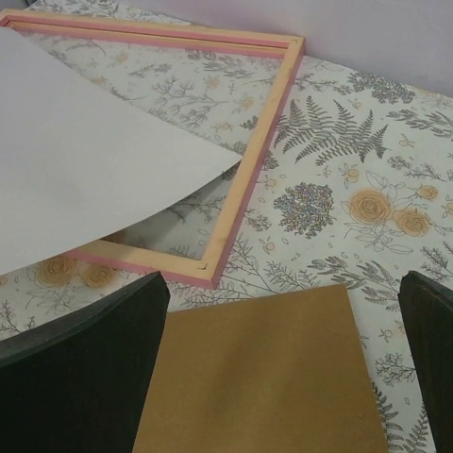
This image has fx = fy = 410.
The approach-axis offset between the TCP and the brown board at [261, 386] is 2 centimetres.
Relative to the gripper, the brown board is on the left.
